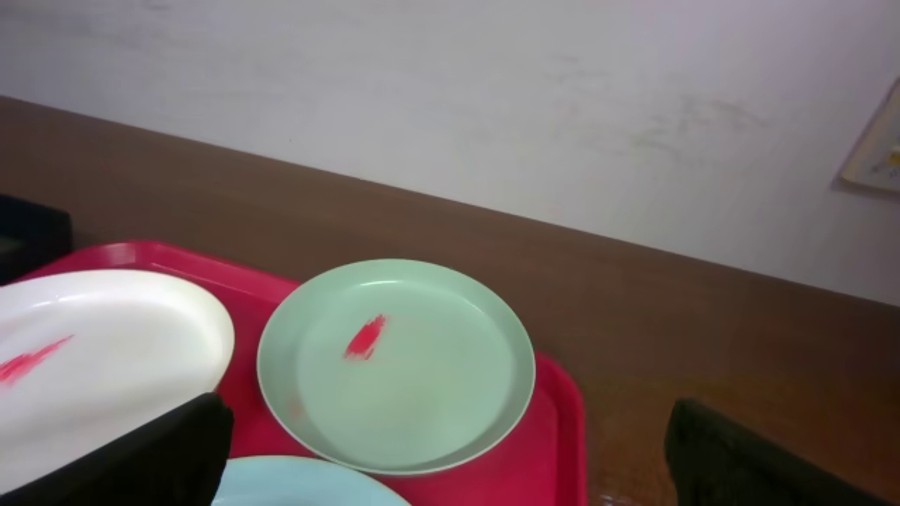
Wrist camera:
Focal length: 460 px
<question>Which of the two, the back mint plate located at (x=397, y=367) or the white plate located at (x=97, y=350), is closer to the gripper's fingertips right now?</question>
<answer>the back mint plate</answer>
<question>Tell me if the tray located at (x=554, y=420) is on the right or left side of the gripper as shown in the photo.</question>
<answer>right</answer>
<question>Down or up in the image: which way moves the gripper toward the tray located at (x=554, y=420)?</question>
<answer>down</answer>
